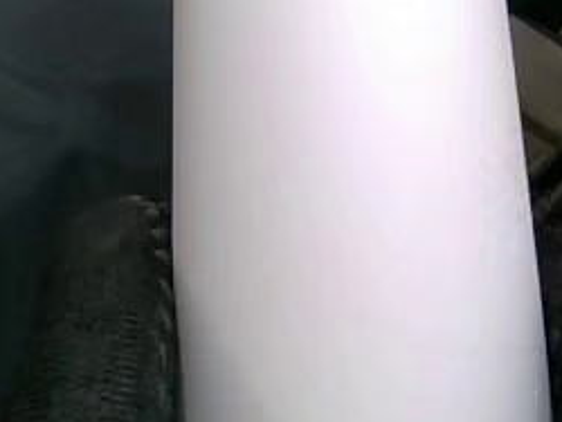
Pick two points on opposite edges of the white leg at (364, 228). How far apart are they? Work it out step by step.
Physical size ≈ 3.2 cm
Endpoints: (171, 232), (531, 226)
Size in pixels = √((531 - 171)² + (232 - 226)²) = 360 px
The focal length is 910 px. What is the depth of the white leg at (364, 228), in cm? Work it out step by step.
Distance = focal length · physical size / size in pixels = 910 · 3.2 / 360 = 8.1 cm
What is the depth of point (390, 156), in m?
0.08
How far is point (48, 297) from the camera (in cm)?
7.6
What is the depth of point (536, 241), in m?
0.09
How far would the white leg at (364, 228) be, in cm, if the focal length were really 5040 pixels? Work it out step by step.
Distance = focal length · physical size / size in pixels = 5040 · 3.2 / 360 = 44.8 cm
